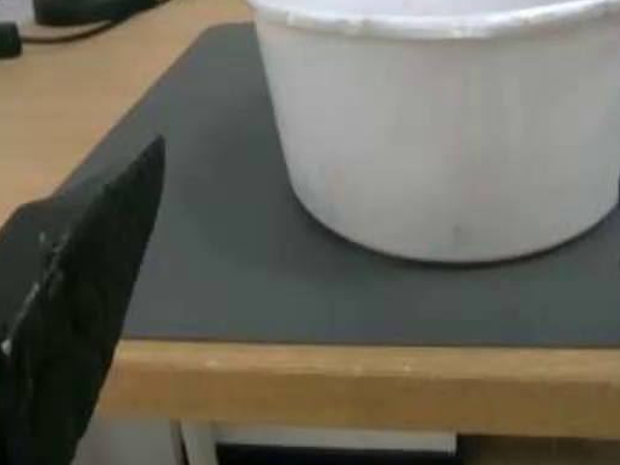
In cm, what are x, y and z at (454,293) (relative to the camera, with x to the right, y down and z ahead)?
(6.4, 2.0, 25.8)

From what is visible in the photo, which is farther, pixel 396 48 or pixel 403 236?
pixel 403 236

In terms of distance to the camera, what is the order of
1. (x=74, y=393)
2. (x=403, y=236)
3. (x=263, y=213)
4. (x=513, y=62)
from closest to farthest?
1. (x=74, y=393)
2. (x=513, y=62)
3. (x=403, y=236)
4. (x=263, y=213)

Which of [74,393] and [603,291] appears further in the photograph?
[603,291]

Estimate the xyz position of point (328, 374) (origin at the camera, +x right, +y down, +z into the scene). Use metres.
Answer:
(0.008, 0.042, 0.241)

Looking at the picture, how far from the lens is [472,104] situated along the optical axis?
220 millimetres

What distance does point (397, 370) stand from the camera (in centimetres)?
23.6

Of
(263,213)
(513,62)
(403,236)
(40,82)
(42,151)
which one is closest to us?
(513,62)

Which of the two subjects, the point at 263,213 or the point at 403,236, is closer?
the point at 403,236

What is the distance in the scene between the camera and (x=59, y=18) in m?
0.65

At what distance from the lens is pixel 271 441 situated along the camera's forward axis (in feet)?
3.91

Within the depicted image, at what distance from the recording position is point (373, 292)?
0.869ft

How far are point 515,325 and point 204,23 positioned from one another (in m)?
0.46

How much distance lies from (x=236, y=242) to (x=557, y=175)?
6.12 inches

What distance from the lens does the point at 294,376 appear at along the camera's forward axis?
0.24 meters

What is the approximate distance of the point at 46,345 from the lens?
0.09 metres

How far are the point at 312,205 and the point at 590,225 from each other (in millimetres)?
132

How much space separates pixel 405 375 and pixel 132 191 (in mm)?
146

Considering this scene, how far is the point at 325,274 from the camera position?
10.98 inches

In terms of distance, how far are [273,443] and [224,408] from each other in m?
0.97

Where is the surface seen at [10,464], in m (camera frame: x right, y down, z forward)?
(-0.040, 0.023, 0.083)

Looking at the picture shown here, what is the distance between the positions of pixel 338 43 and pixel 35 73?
1.334 feet

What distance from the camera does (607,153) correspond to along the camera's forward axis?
25.1 centimetres
